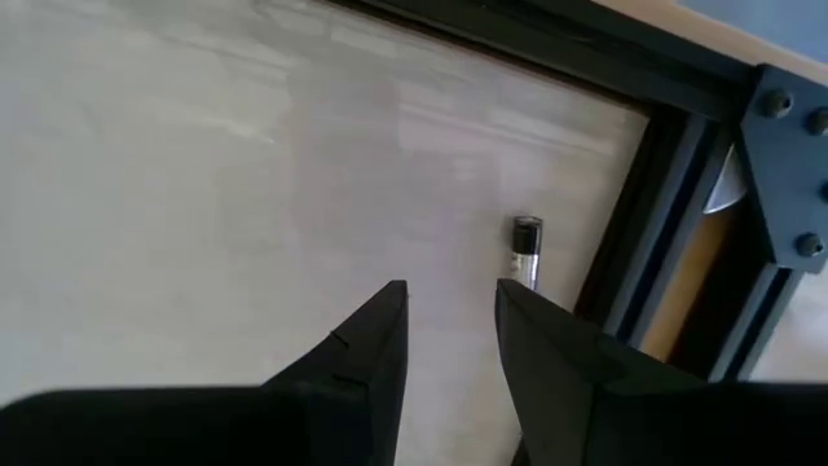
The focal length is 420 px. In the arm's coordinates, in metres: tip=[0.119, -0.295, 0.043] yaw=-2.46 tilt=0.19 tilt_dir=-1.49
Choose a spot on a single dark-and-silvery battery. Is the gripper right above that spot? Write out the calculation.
Single dark-and-silvery battery: pixel (525, 250)
Going straight down, the gripper lands at: (426, 256)
Gap right in the picture ≈ 0.037 m
Gap up in the picture ≈ 0.002 m
Picture right, in the arm's axes = (cos(yaw), sin(yaw)) = (cos(-2.46), sin(-2.46)) = (-0.777, -0.630)
Picture up, in the arm's axes = (-sin(yaw), cos(yaw)) = (0.630, -0.777)
Move = gap right · picture right + gap up · picture up = 0.037 · (-0.777, -0.630) + 0.002 · (0.630, -0.777) = (-0.027, -0.025) m
New position = tip + move = (0.119, -0.295) + (-0.027, -0.025) = (0.092, -0.320) m
Distance to move = √((-0.027)² + (-0.025)²) = 0.037 m
Lined up (within 0.02 m)? 0.037 ≥ 0.02, so no
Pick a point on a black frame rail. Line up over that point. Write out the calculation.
Black frame rail: pixel (647, 246)
Going straight down, the gripper lands at: (426, 256)
Gap right in the picture ≈ 0.080 m
Gap up in the picture ≈ 0.005 m
Picture right, in the arm's axes = (cos(yaw), sin(yaw)) = (cos(-2.46), sin(-2.46)) = (-0.777, -0.630)
Picture up, in the arm's axes = (-sin(yaw), cos(yaw)) = (0.630, -0.777)
Move = gap right · picture right + gap up · picture up = 0.080 · (-0.777, -0.630) + 0.005 · (0.630, -0.777) = (-0.059, -0.054) m
New position = tip + move = (0.119, -0.295) + (-0.059, -0.054) = (0.060, -0.349) m
Distance to move = √((-0.059)² + (-0.054)²) = 0.080 m
Lined up before the move (within 0.02 m)? 0.080 ≥ 0.02, so no
